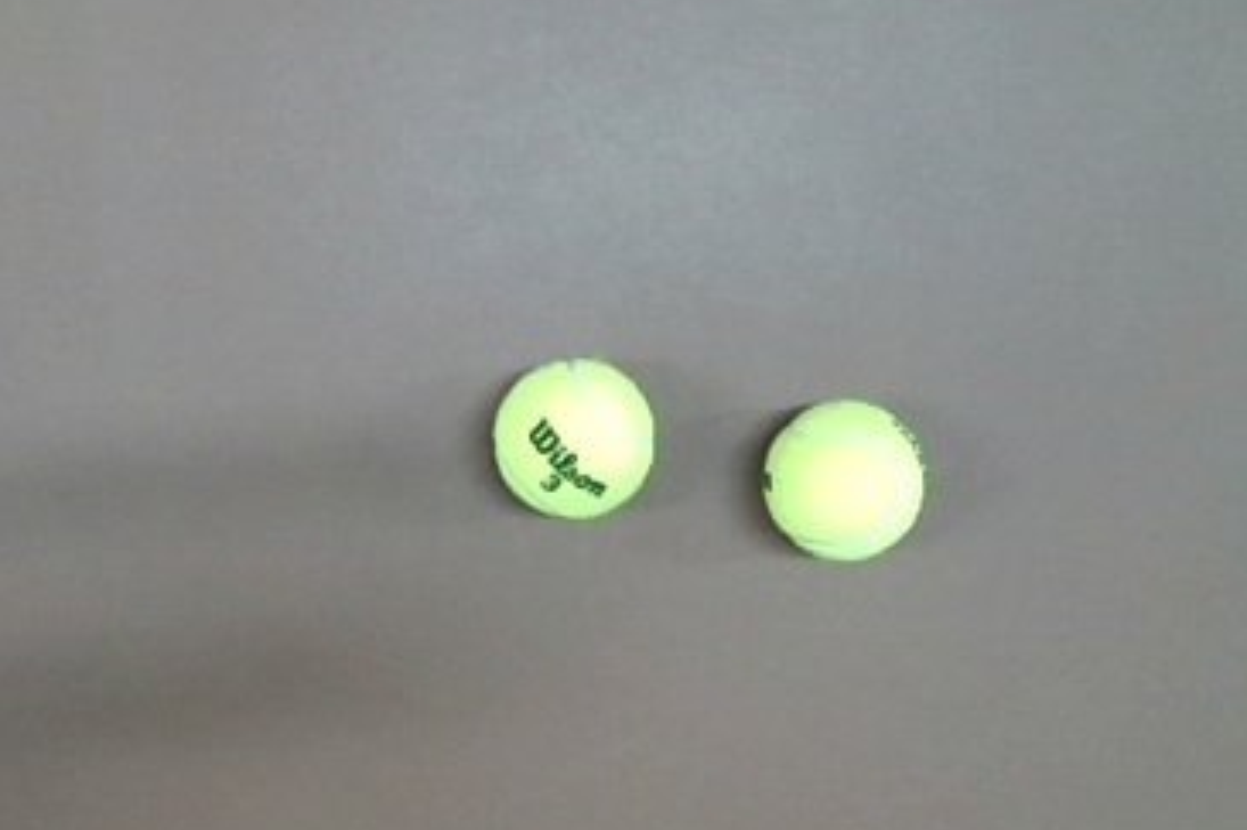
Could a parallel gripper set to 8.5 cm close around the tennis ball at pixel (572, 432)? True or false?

true

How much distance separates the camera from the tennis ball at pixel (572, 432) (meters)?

0.53

